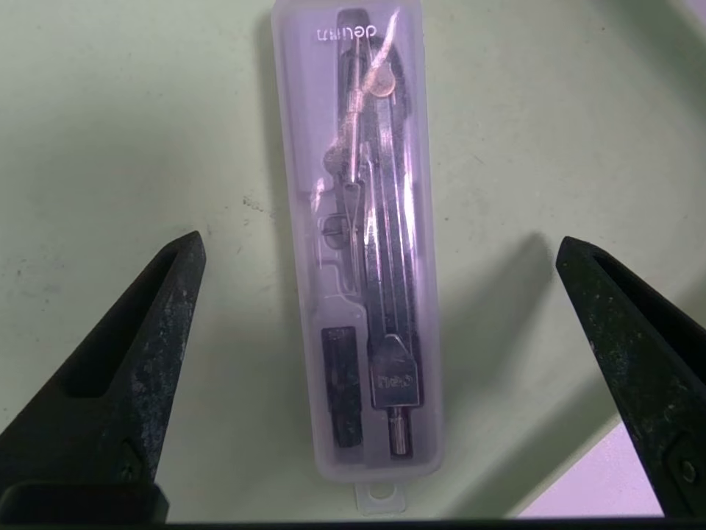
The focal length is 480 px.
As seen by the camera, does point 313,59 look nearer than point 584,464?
Yes

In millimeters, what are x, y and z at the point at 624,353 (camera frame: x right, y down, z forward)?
(54, 18, 94)

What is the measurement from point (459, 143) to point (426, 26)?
32mm

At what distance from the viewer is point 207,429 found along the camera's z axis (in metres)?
0.140

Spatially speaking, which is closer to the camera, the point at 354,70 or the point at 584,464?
the point at 354,70

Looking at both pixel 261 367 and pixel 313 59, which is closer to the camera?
pixel 313 59

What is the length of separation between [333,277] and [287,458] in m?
0.060

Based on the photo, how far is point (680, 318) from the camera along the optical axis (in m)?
0.089

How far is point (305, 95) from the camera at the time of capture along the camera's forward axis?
0.378 ft

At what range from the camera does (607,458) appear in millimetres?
145

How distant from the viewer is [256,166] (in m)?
0.129

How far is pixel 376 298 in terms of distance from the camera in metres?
0.122

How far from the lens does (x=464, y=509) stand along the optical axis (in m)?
0.145

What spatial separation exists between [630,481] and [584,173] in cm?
9.6

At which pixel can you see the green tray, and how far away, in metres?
(22,146), 0.127 metres

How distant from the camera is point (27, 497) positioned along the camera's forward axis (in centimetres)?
5.6

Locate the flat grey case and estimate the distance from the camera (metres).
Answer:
[365, 244], 0.121 metres

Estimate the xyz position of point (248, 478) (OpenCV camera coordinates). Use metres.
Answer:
(-0.032, 0.065, 0.143)

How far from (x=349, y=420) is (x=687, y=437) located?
7.5 centimetres
